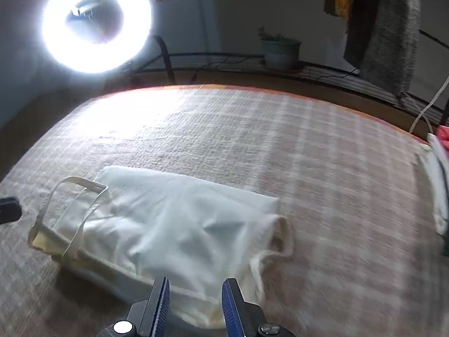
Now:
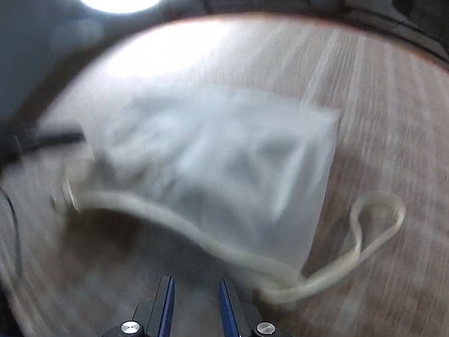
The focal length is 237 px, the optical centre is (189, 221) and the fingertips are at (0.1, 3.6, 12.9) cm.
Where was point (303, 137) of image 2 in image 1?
[246, 223]
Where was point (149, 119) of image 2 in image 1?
[112, 193]
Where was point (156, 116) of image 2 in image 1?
[119, 192]
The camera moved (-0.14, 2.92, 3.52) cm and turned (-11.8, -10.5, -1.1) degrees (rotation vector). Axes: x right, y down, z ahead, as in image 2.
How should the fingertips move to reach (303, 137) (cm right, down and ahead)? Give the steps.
Same point in image 1: (246, 223)
Lens distortion: too large to triangulate
Depth by eye ≈ 14.9 cm
Right of the camera ≈ 8.2 cm
Down from the camera ≈ -6.1 cm
From the fingertips = (right, down, depth) - fingertips = (8.2, -6.1, 14.9) - (0.1, 3.6, 12.9) = (8.1, -9.7, 2.0) cm
Between the fingers? no
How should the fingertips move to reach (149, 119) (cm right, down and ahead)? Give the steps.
Same point in image 1: (112, 193)
Lens distortion: too large to triangulate
Depth by eye ≈ 24.0 cm
Right of the camera ≈ -4.4 cm
Down from the camera ≈ -11.2 cm
From the fingertips = (right, down, depth) - fingertips = (-4.4, -11.2, 24.0) - (0.1, 3.6, 12.9) = (-4.5, -14.8, 11.1) cm
Between the fingers? no
